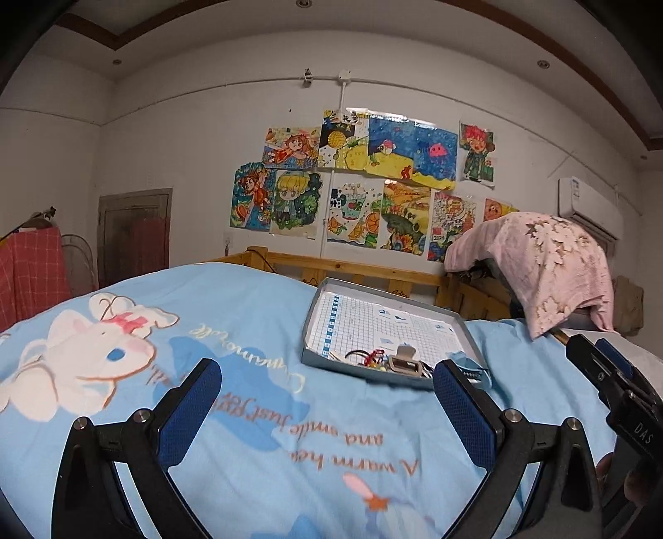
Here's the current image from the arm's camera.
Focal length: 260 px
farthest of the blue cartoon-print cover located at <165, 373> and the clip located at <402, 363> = clip
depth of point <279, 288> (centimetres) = 51
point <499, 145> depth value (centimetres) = 107
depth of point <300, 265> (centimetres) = 132
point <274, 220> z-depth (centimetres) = 132
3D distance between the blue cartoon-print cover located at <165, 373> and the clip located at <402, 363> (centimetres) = 35
